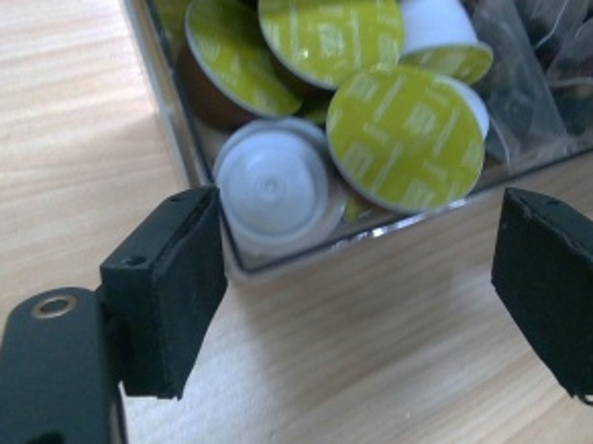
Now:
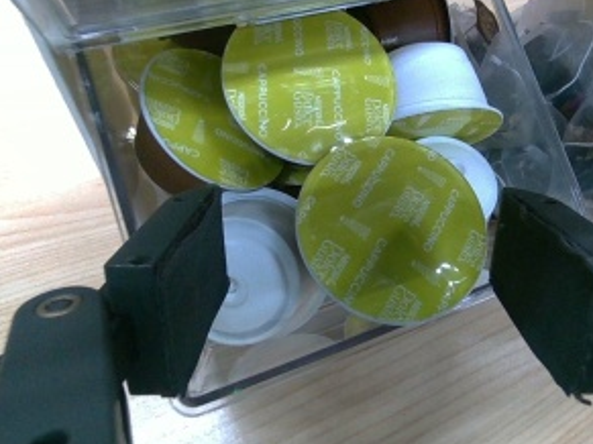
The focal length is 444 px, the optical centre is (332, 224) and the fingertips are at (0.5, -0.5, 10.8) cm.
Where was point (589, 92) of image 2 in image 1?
[564, 44]
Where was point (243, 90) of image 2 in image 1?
[277, 23]
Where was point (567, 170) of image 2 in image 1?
[548, 107]
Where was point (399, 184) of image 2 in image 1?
[410, 102]
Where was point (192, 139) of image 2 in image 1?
[230, 69]
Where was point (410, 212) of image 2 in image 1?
[421, 123]
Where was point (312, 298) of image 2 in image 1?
[336, 207]
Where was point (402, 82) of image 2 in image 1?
[408, 25]
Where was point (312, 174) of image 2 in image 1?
[338, 92]
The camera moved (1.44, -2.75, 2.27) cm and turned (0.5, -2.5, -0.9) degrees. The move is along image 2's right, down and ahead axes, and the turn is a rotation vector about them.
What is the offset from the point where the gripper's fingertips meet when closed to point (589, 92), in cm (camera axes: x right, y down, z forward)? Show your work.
In image 1: (564, 44)
Lens distortion: small
Corrected for the turn = (564, 44) rotated by (-0.5, 2.5, 0.9) degrees = (591, 48)
Shift in y = 48 - 92 = -44 px
Pixels from centre = 48 - 224 = -176 px
Depth = (focal length · move down - pixels from centre · move ahead) / shift = (444 · (-2.75) - (-176) · 2.27) / (-44) = (-1221 - (-399.52)) / (-44) = -821.48 / (-44) = 18.7 cm
Right of the camera ≈ 11.0 cm
Down from the camera ≈ -5.6 cm
Offset = (right, down, depth) - fingertips = (11.0, -5.6, 18.7) - (0.5, -0.5, 10.8) = (10.5, -5.1, 7.9) cm
Between the fingers? no
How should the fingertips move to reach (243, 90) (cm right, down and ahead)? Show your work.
In image 1: (277, 23)
Lens distortion: small
Corrected for the turn = (277, 23) rotated by (-0.5, 2.5, 0.9) degrees = (300, 28)
Shift in y = 28 - 90 = -62 px
Pixels from centre = 28 - 224 = -196 px
Depth = (focal length · move down - pixels from centre · move ahead) / shift = (444 · (-2.75) - (-196) · 2.27) / (-62) = (-1221 - (-444.92)) / (-62) = -776.08 / (-62) = 12.5 cm
Right of the camera = (x - centre x) · depth / focal length = (243 - 332) · 12.5 / 444 = -2.5 cm
Down from the camera = (y - centre y) · depth / focal length = (90 - 224) · 12.5 / 444 = -3.8 cm
Offset = (right, down, depth) - fingertips = (-2.5, -3.8, 12.5) - (0.5, -0.5, 10.8) = (-3.0, -3.3, 1.7) cm
Between the fingers? no
